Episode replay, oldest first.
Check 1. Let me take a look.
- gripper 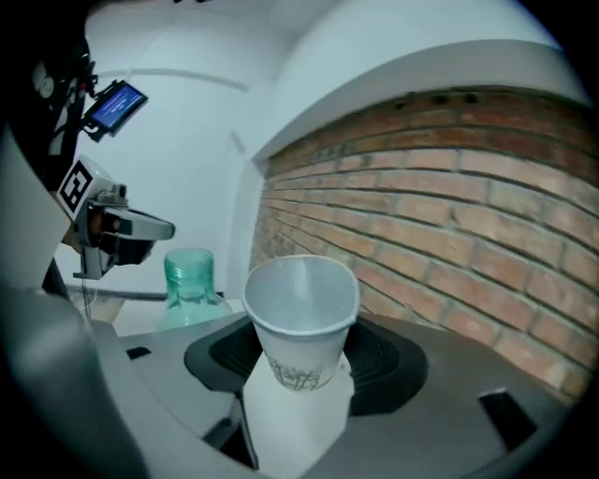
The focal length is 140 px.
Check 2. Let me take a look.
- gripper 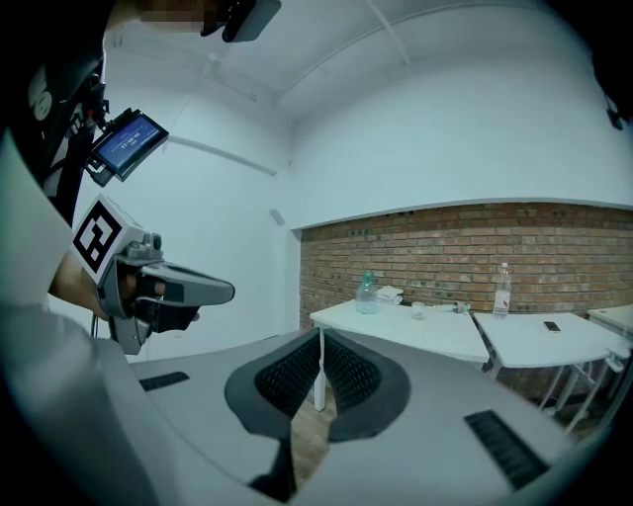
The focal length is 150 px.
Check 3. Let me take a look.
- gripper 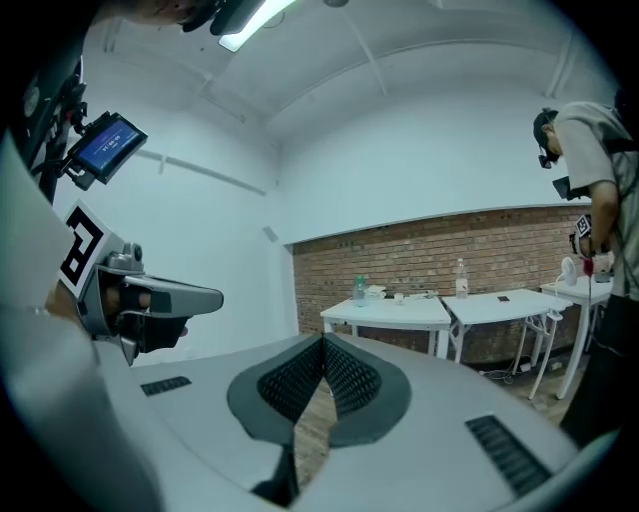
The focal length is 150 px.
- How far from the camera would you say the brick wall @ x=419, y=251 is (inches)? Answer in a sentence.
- In camera coordinates, the brick wall @ x=419, y=251 has a depth of 35.7 inches.
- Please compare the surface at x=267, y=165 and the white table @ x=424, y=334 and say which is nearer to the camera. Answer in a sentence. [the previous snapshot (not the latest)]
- Comparing the surface at x=267, y=165 with the white table @ x=424, y=334, the nearer to the camera is the white table @ x=424, y=334.
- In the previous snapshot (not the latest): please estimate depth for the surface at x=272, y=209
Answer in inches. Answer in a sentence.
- The surface at x=272, y=209 sits 53.9 inches from the camera.
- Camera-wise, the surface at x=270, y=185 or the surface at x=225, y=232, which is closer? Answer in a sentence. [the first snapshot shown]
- Of the surface at x=270, y=185 and the surface at x=225, y=232, the camera is closer to the surface at x=270, y=185.
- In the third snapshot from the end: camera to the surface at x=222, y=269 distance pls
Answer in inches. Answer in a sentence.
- The distance from the camera to the surface at x=222, y=269 comes out to 48.6 inches.
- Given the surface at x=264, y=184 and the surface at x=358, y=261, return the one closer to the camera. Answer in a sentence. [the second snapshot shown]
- Depth-wise, of the surface at x=264, y=184 and the surface at x=358, y=261, the nearer is the surface at x=358, y=261.
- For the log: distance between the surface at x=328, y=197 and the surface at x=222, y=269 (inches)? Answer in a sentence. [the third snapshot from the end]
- The direct distance between the surface at x=328, y=197 and the surface at x=222, y=269 works out to 48.4 inches.
